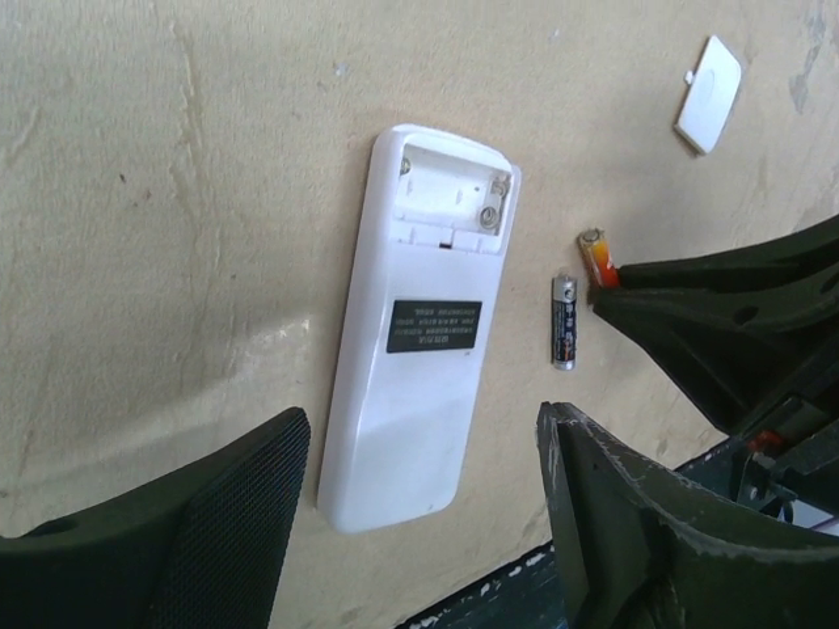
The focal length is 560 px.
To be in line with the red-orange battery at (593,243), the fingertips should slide 6.5 cm to the right.
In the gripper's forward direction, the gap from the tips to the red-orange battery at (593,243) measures 10.6 cm.
